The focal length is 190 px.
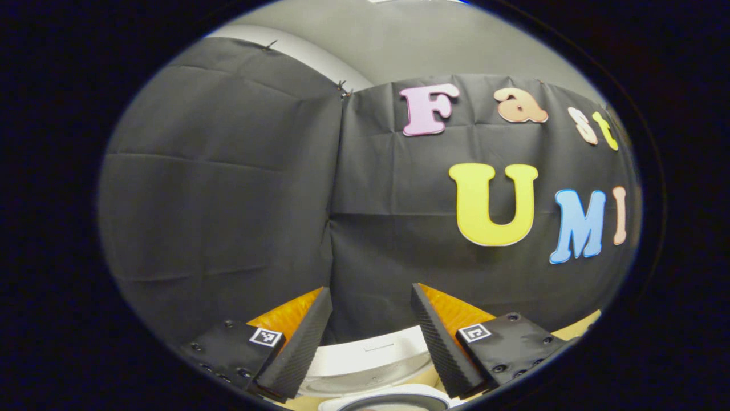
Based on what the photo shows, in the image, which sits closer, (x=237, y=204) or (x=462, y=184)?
(x=237, y=204)

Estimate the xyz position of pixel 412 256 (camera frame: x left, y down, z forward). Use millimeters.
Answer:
(-178, 212, 667)

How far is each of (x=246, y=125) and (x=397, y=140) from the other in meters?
0.668

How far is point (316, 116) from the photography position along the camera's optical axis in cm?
81.4

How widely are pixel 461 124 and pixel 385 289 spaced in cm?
87.4

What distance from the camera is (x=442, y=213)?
63.9 centimetres

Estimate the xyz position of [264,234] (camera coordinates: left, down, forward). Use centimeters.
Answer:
(38.0, 11.3, 59.8)

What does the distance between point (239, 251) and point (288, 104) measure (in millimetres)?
743

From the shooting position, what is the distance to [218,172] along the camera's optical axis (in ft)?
1.452

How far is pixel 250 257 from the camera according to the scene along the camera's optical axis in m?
0.537

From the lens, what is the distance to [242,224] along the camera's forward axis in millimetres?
524

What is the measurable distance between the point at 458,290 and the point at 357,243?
0.489 metres

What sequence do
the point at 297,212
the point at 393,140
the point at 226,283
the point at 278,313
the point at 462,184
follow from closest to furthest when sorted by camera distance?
the point at 278,313
the point at 226,283
the point at 462,184
the point at 297,212
the point at 393,140

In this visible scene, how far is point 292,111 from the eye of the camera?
687 mm

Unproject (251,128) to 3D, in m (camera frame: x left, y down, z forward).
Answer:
(0.441, -0.346, 0.533)

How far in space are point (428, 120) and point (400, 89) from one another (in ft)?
1.095

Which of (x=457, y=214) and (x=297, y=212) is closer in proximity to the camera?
(x=457, y=214)

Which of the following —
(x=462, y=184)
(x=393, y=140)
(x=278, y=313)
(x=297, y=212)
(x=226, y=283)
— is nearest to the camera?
(x=278, y=313)

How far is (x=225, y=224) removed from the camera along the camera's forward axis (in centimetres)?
47.0

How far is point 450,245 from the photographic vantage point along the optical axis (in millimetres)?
604

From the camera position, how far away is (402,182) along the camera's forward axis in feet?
2.461

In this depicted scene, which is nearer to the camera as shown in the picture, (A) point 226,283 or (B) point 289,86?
(A) point 226,283

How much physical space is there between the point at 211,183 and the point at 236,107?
34.3 centimetres
